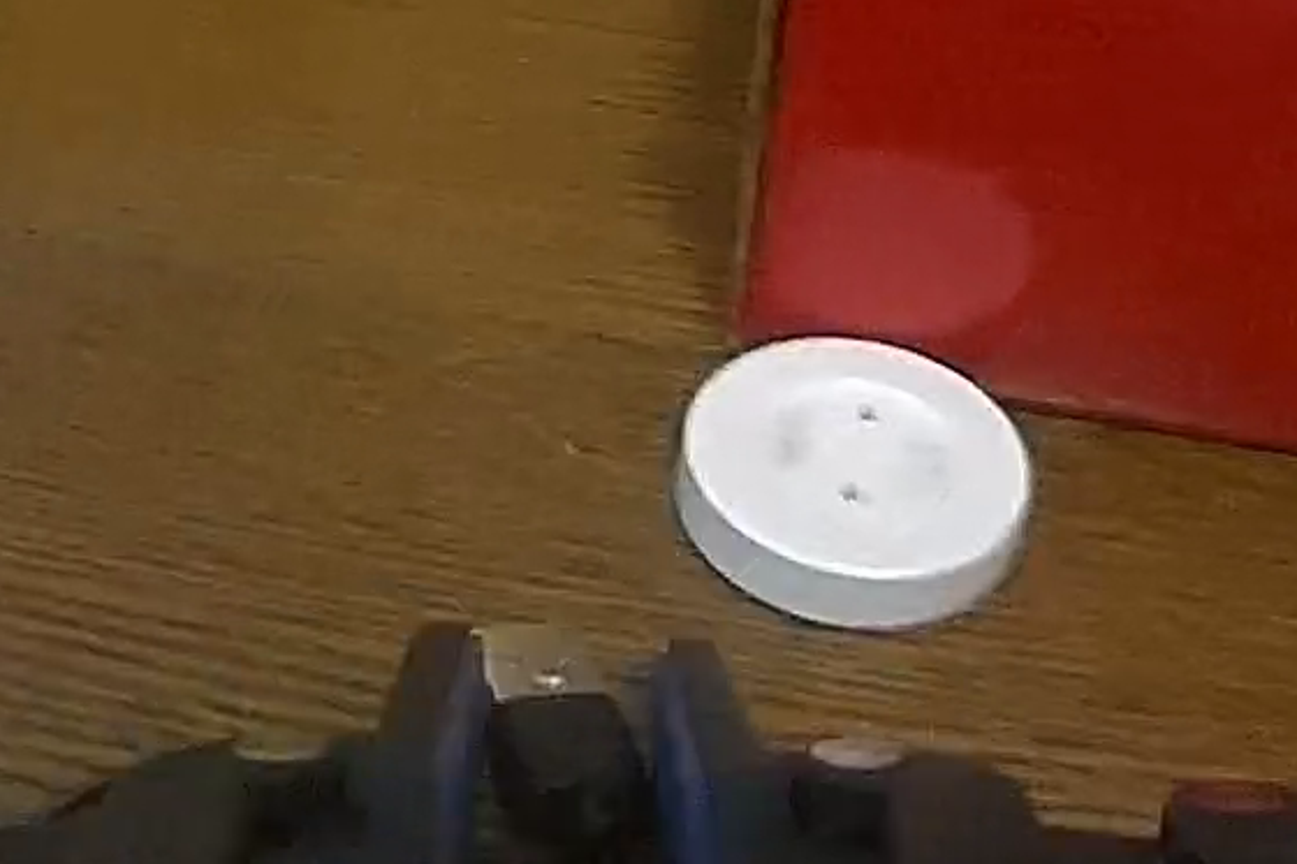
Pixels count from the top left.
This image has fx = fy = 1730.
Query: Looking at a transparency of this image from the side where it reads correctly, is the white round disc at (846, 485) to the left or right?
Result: right
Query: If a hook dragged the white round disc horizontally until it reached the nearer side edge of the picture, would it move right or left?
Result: right
